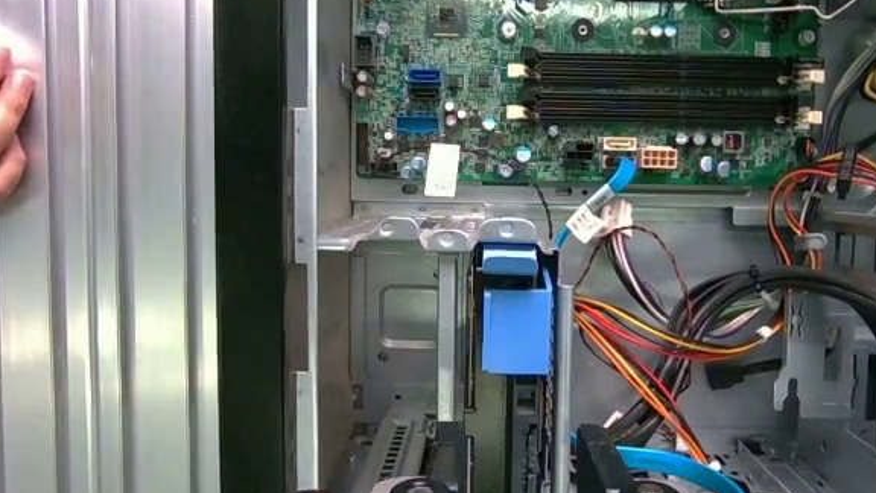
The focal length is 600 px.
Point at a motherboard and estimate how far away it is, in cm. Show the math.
Position in the image: (540, 29)
Endpoints: (356, 15), (814, 15)
Size in pixels = 814 - 356 = 458 px
Physical size: about 23.7 cm
Depth = focal length * physical size / size in pixels = 600 * 23.7 / 458 = 31.0 cm
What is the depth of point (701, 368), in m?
0.339
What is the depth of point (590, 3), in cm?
31.1
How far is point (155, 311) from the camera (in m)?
0.344
